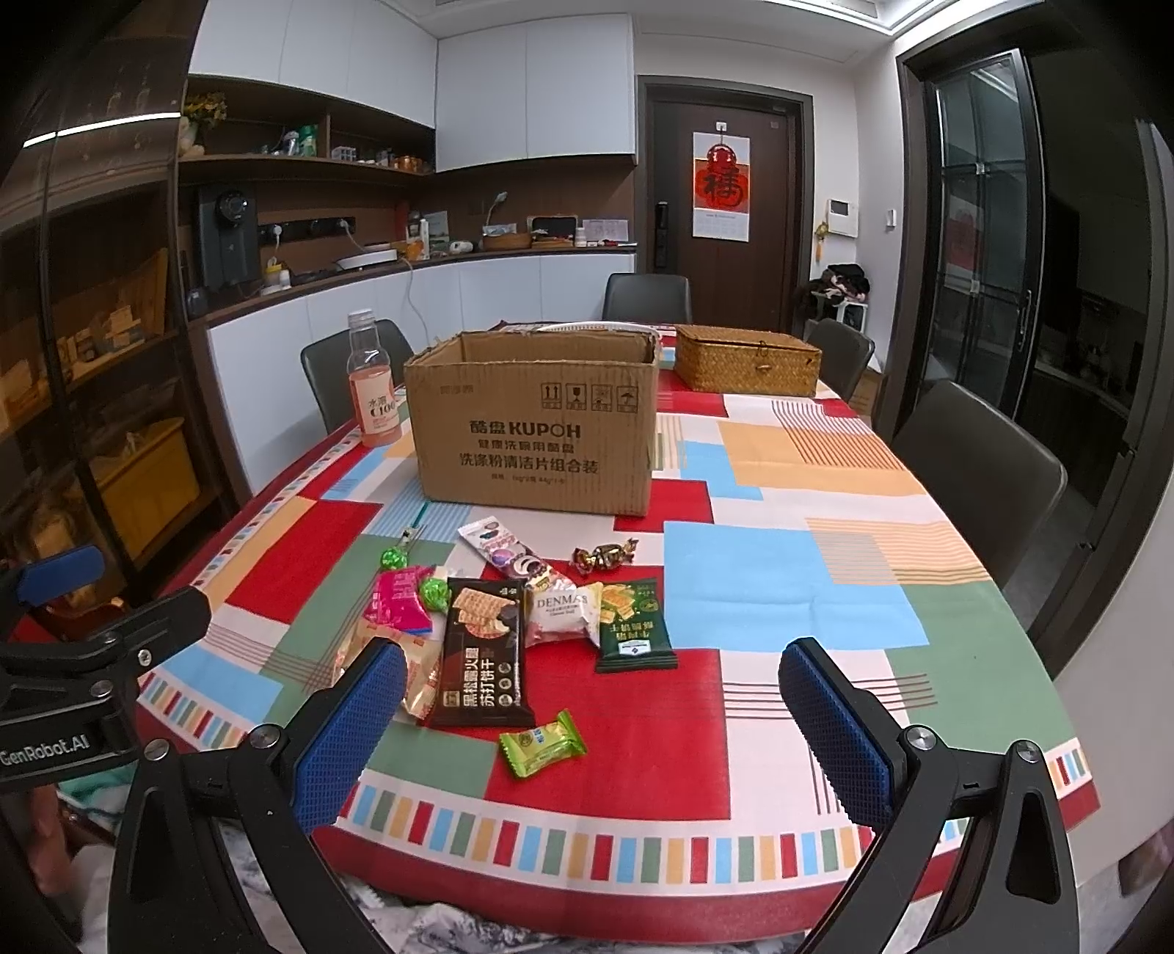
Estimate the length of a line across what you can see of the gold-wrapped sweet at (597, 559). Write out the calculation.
Actual size ≈ 5.5 cm
Edges: (570, 564), (634, 553)
Apparent size = √((634 - 570)² + (564 - 553)²) = 65 px
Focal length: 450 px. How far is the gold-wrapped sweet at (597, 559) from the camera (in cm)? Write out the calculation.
Depth = focal length · actual size / apparent size = 450 · 5.5 / 65 = 38.1 cm
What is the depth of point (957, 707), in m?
0.23
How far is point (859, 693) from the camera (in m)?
0.08
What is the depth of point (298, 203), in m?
1.26
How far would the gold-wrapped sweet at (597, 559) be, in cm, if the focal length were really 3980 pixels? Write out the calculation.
Depth = focal length · actual size / apparent size = 3980 · 5.5 / 65 = 336.8 cm
